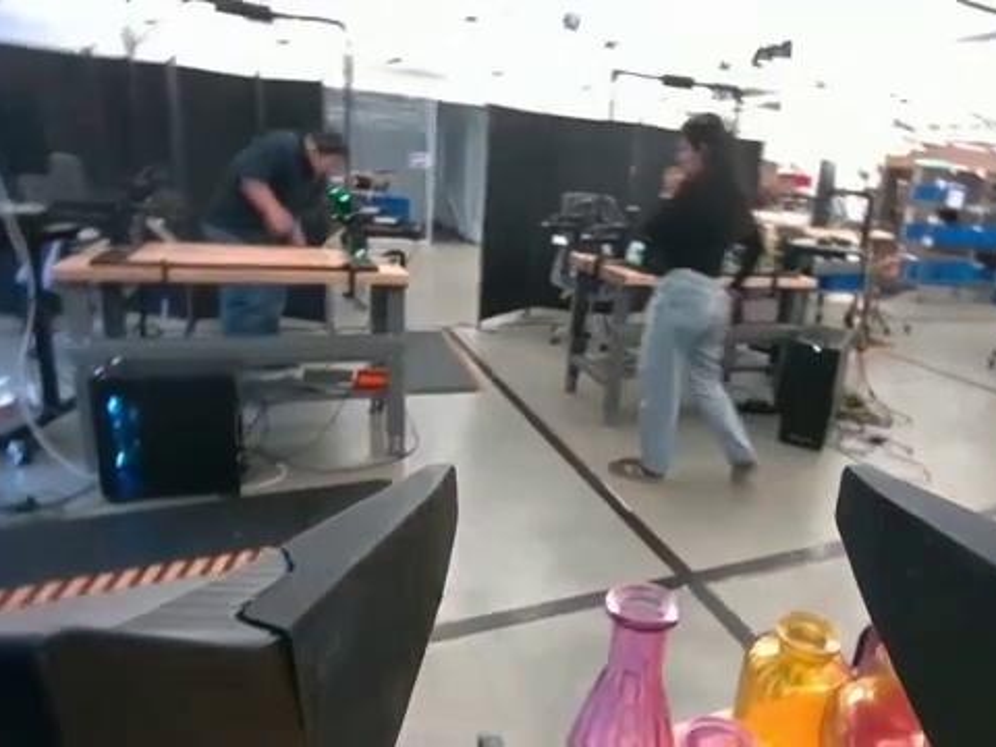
With the camera's leftward direction counted as positive, is the sideways correction the gripper needs to line up with the yellow vase @ x=795, y=671 positive or negative?
(A) positive (B) negative
-> B
Dragging the mouse pointer from the yellow vase @ x=795, y=671 to the pink vase @ x=625, y=708 in this image, which way would it move, right or left?
(A) right (B) left
-> B
